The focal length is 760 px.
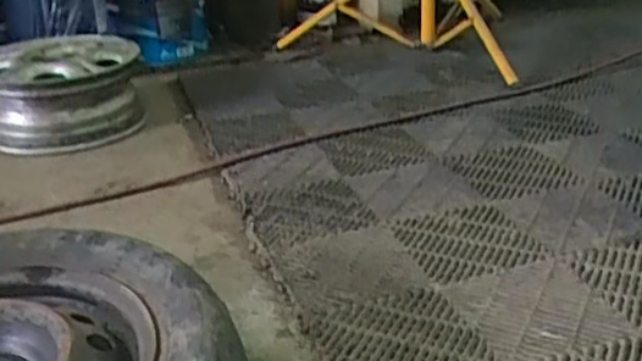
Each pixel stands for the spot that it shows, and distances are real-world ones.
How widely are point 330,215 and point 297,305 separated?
254 mm

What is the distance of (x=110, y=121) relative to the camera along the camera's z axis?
164.2 cm

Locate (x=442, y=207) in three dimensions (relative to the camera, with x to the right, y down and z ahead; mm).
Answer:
(209, 47, 1304)

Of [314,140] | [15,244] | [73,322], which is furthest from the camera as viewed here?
[314,140]

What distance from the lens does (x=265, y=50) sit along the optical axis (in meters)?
2.25

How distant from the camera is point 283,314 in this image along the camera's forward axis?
1.07 meters

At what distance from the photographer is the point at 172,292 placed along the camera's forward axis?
2.689ft

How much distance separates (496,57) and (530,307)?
3.424ft

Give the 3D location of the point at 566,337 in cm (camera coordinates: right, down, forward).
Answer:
(31.7, 20.2, 97.5)

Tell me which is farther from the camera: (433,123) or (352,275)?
(433,123)

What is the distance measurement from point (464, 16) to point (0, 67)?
123.9cm

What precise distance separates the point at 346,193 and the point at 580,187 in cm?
42.2

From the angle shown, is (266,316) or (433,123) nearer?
(266,316)

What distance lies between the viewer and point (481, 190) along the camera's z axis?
135.4 cm

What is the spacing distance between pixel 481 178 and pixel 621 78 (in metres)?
0.75

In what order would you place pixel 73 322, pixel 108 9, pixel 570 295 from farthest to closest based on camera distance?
pixel 108 9 → pixel 570 295 → pixel 73 322

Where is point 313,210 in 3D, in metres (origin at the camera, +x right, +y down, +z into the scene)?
(-0.014, 0.052, 1.307)

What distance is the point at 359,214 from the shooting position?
1.30m

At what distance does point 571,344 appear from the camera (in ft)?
3.15

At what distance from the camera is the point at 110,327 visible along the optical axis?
837mm

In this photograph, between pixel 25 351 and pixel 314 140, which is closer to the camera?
pixel 25 351

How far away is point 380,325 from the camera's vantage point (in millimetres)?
1012

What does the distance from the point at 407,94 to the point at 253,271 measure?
817 millimetres
